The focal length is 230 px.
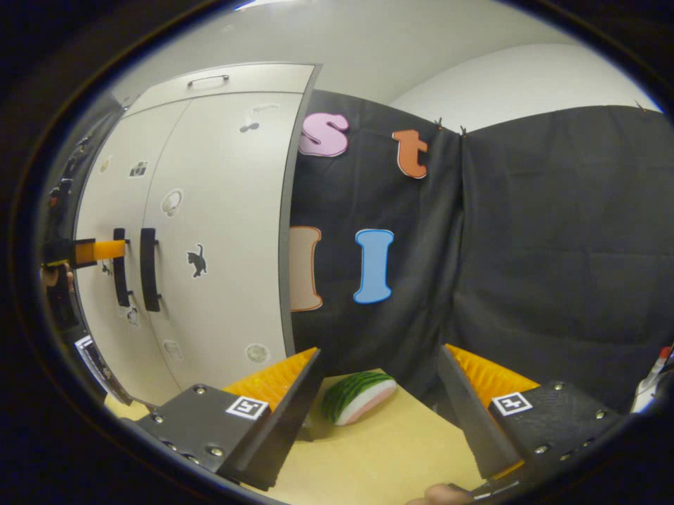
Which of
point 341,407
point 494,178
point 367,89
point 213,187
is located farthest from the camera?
point 367,89

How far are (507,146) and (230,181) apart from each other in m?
1.020

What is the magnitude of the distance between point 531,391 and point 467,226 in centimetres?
97.9

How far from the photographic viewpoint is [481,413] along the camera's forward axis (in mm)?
54

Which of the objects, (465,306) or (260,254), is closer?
(260,254)

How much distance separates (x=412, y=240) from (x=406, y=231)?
0.053 metres

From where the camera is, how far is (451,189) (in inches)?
34.06

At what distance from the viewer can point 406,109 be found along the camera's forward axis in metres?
1.455

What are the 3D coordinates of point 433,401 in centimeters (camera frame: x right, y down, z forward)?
(50.0, 97.3, 92.7)

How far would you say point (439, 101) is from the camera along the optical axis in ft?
3.650

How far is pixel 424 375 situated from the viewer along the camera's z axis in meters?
0.936

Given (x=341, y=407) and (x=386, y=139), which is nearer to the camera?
(x=341, y=407)

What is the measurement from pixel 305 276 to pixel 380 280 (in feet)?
0.940

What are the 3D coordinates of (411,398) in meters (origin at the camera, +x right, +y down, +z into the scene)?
(0.245, 0.611, 0.630)

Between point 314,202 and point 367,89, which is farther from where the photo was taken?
point 367,89

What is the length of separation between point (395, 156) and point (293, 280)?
660 millimetres

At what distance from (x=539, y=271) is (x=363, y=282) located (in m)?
0.671

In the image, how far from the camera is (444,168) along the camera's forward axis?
34.20 inches

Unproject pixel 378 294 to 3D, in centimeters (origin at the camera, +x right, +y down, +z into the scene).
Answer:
(15.9, 18.5, 84.7)

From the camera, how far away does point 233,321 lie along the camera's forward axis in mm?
334

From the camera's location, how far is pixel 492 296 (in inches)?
28.91

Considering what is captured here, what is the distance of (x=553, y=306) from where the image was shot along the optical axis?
48.3cm

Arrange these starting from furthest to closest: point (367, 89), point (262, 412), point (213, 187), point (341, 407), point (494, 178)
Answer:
point (367, 89), point (494, 178), point (341, 407), point (213, 187), point (262, 412)
